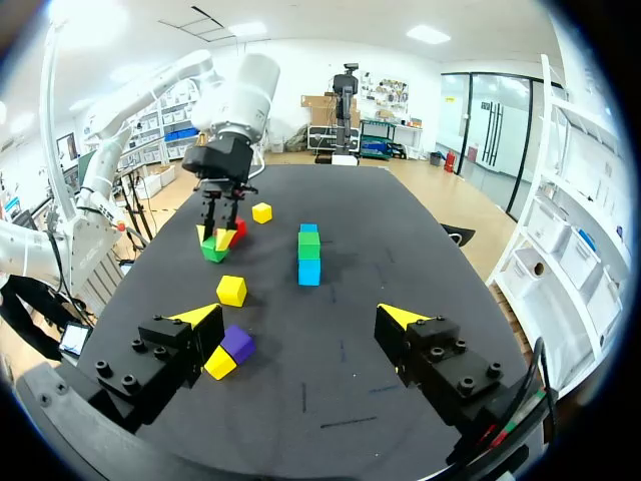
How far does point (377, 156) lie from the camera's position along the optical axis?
3.824 metres

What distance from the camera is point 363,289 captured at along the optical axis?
0.300 meters

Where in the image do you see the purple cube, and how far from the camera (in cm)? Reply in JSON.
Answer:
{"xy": [237, 344], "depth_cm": 19.2}

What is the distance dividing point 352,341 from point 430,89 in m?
5.476

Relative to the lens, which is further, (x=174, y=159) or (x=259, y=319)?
(x=174, y=159)

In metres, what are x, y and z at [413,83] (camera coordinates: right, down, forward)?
(2.393, -3.345, 3.413)

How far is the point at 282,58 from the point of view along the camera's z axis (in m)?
3.168

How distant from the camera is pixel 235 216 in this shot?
0.311 metres

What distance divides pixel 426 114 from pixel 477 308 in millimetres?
5220

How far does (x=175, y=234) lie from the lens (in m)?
0.406

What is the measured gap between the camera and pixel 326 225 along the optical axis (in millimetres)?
440

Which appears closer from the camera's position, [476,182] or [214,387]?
[214,387]

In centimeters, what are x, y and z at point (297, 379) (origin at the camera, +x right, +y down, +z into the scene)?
(-0.9, 15.8, 18.9)

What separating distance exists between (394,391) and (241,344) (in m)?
0.175

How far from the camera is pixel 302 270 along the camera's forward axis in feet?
0.963

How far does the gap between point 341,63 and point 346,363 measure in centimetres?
477.7

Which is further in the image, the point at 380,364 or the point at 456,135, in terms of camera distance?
the point at 456,135

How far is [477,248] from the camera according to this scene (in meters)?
1.586
